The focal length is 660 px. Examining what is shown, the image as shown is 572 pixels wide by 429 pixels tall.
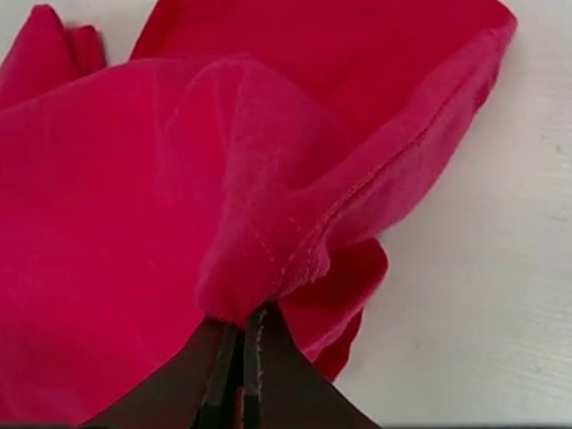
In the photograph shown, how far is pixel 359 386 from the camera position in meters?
0.32

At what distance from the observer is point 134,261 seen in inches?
11.69

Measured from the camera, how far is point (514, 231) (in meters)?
0.27

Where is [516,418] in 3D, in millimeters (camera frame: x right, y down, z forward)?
(100, 89, 287)

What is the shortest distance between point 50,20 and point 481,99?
22.2 cm

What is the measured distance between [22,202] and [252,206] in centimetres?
20.8

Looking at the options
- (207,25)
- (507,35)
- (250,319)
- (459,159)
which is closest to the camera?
(250,319)

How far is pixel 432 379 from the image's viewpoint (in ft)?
0.99

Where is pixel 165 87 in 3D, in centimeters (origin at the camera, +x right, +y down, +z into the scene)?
(-4.7, -5.0, 25.9)

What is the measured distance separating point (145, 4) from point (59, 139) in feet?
0.29

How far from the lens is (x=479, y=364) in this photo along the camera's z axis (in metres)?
0.29

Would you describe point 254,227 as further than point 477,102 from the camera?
No

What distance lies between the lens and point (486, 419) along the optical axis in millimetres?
294

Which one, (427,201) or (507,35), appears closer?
(507,35)

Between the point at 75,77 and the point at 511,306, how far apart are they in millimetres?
236

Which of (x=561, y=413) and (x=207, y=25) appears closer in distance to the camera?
(x=561, y=413)

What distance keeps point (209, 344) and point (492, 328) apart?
0.669 ft

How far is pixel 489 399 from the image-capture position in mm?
291

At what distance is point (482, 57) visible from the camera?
0.814 feet

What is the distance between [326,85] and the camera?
0.919 ft

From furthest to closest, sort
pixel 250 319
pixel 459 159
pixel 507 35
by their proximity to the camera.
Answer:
pixel 459 159 → pixel 507 35 → pixel 250 319

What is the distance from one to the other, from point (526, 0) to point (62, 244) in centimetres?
22.6

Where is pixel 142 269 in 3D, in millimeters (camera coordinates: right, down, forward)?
(-65, 25, 296)
